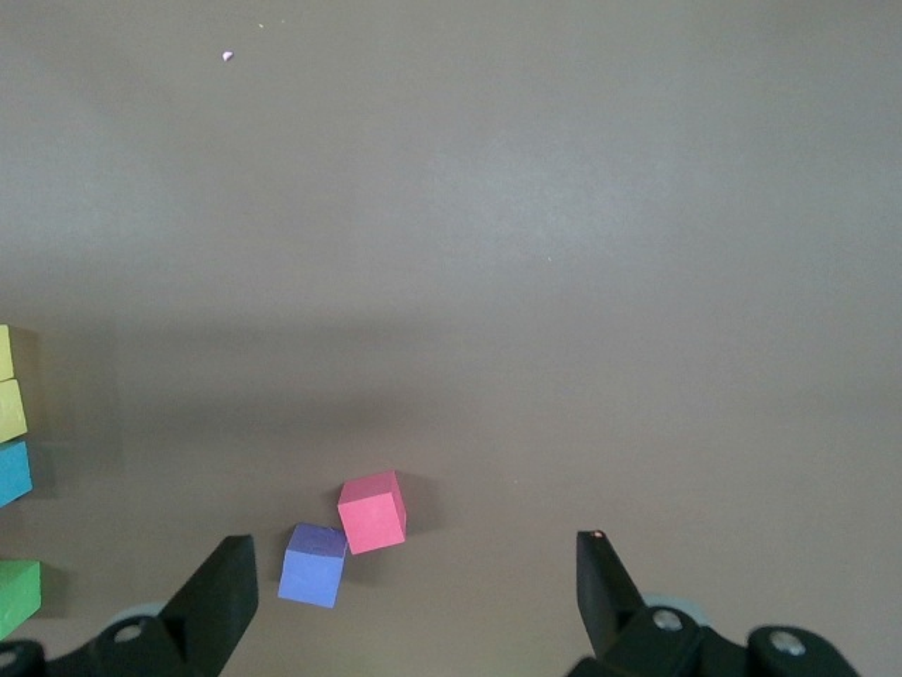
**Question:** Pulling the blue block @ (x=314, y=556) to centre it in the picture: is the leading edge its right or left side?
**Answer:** right

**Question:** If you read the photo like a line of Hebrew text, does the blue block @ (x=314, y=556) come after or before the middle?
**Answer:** after

